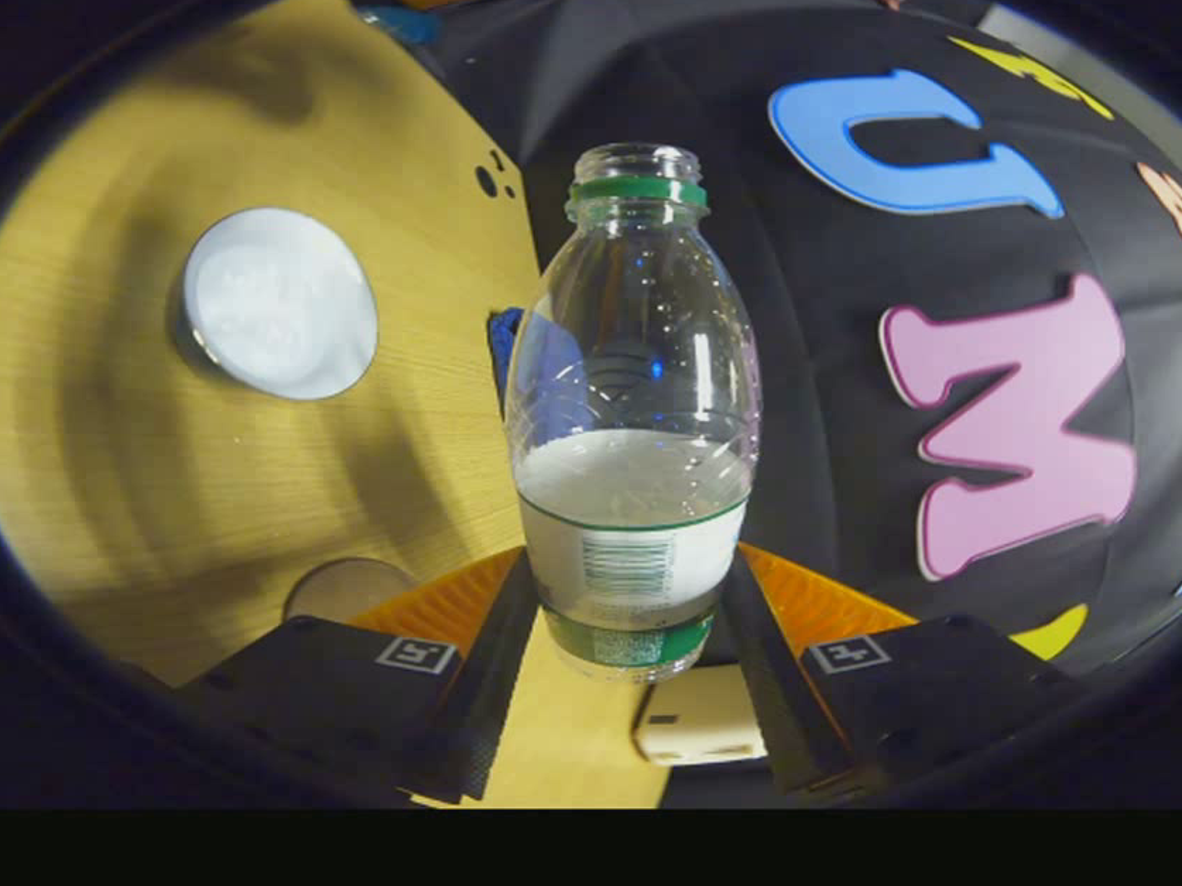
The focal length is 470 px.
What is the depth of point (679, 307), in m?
0.095
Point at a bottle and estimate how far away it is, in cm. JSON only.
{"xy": [633, 434], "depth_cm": 9.7}
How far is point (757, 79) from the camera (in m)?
0.533
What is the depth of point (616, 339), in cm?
9.5
